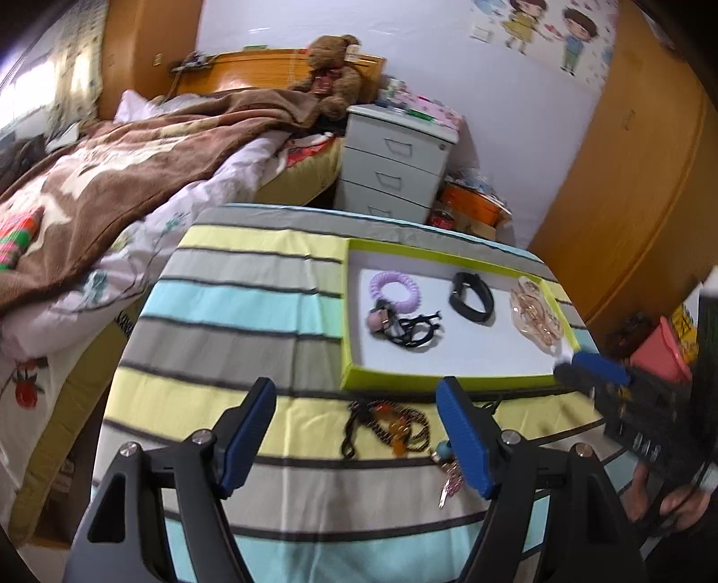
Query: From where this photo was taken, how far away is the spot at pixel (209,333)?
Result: About 20.7 cm
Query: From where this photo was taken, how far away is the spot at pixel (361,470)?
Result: About 16.2 cm
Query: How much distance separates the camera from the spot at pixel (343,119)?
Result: About 89.9 cm
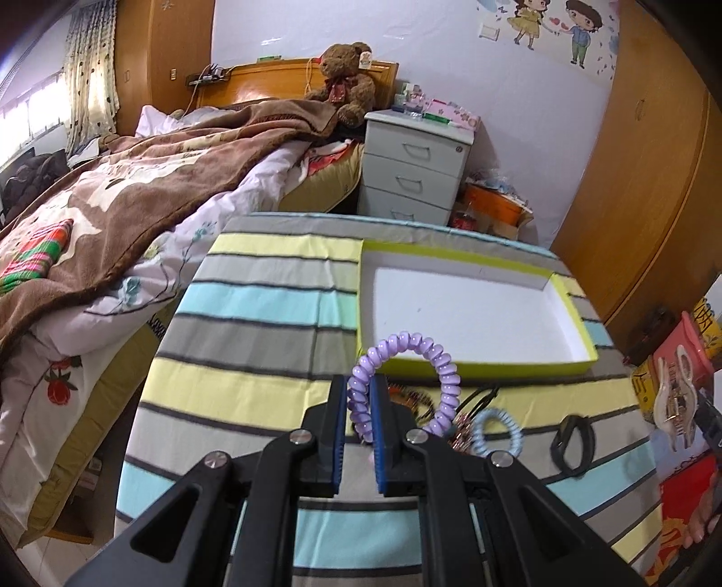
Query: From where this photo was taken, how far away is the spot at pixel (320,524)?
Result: About 14.4 cm
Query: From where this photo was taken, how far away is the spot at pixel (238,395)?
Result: About 20.1 cm
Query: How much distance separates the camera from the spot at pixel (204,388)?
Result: About 19.9 cm
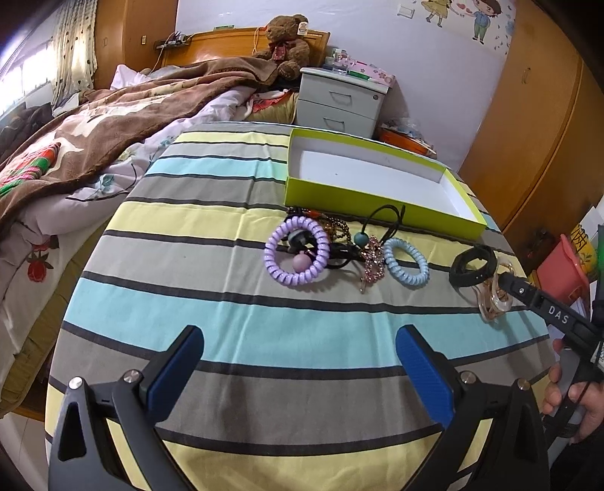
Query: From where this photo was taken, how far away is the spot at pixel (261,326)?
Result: About 15.2 cm
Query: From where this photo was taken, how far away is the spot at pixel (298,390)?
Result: About 12.8 cm
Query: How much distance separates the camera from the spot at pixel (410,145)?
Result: About 107.8 cm
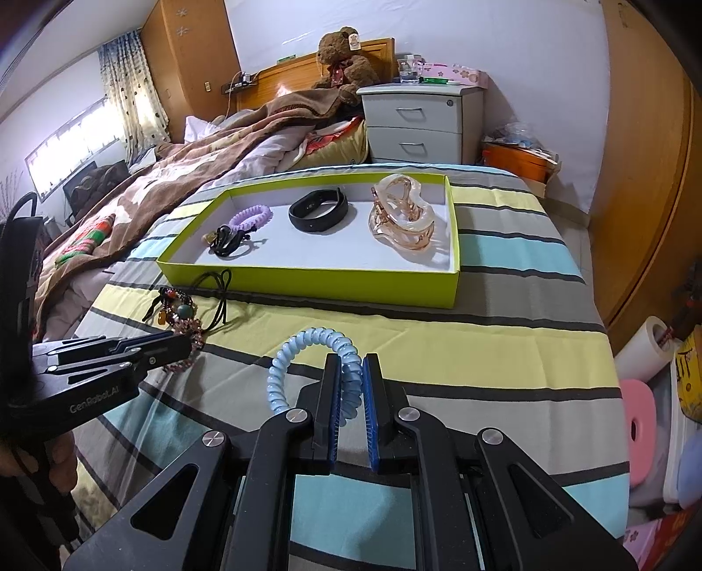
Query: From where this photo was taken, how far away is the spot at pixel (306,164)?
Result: About 84.7 cm
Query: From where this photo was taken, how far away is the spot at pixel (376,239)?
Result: About 23.5 cm
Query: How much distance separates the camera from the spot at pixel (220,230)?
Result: About 27.3 cm
